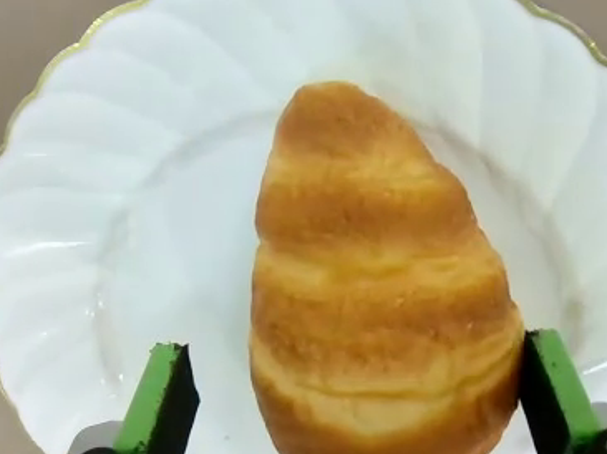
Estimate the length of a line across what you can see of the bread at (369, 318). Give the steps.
True span ≈ 6.4 cm
Edge pixels: (252, 312), (521, 326)
Span in the image = √((521 − 252)² + (326 − 312)²) = 269 px
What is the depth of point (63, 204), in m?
0.161
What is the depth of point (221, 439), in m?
0.183
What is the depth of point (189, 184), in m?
0.159
